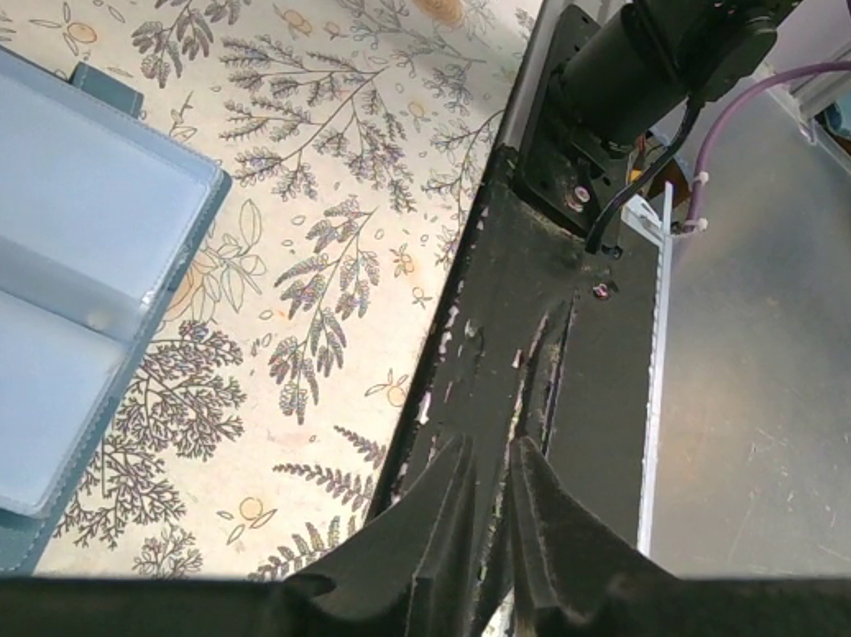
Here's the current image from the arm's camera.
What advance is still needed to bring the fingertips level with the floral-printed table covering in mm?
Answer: About 233 millimeters.
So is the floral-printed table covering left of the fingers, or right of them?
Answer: Left.
